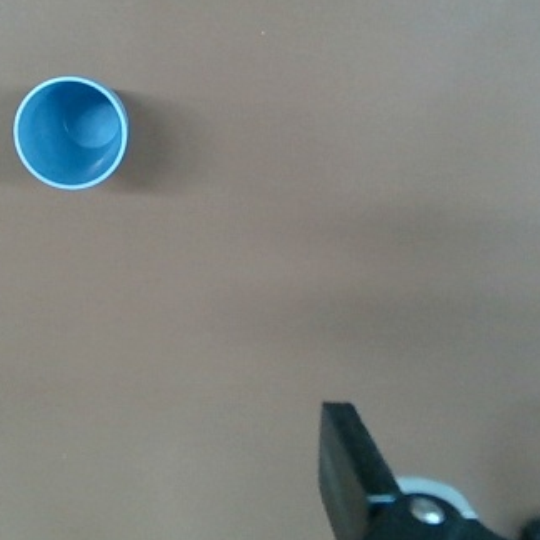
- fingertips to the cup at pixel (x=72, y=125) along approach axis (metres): 0.397
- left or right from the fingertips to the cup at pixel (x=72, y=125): left
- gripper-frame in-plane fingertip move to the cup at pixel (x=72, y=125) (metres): 0.076 left and 0.063 up
